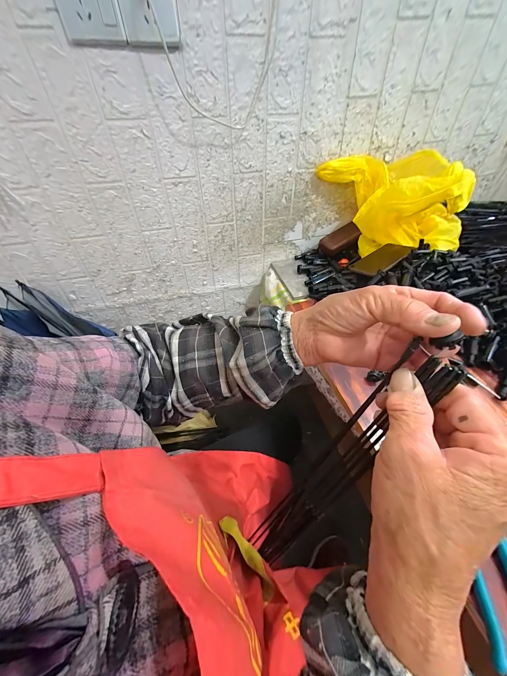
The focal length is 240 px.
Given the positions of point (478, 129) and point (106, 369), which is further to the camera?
point (478, 129)

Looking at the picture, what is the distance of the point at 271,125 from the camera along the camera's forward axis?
0.511 metres

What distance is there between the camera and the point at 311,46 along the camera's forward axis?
44.0 cm

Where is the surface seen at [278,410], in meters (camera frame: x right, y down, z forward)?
(0.131, 0.373, 1.240)

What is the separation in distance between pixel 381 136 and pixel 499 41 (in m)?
0.272

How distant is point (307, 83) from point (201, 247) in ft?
1.319

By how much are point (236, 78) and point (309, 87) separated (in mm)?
148

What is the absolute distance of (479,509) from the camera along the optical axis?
0.111m

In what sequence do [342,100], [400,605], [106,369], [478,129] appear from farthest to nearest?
[478,129], [342,100], [106,369], [400,605]

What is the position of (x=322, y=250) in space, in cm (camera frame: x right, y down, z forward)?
(19.8, -25.1, 69.1)

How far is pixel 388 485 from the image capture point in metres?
0.129

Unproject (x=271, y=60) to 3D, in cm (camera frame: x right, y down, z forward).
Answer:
(3.2, -50.4, 43.5)

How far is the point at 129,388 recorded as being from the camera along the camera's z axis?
24.1cm

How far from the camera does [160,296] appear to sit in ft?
2.367

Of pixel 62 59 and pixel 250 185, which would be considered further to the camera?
pixel 250 185

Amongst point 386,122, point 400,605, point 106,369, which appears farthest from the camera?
point 386,122

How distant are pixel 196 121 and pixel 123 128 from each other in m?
0.143

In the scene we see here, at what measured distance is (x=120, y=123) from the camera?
0.466m

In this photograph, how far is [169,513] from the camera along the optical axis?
0.604 feet

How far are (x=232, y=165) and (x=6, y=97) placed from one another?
1.316 ft

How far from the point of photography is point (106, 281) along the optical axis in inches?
25.71

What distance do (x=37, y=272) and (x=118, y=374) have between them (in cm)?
58.1

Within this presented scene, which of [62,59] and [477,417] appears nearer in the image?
[477,417]
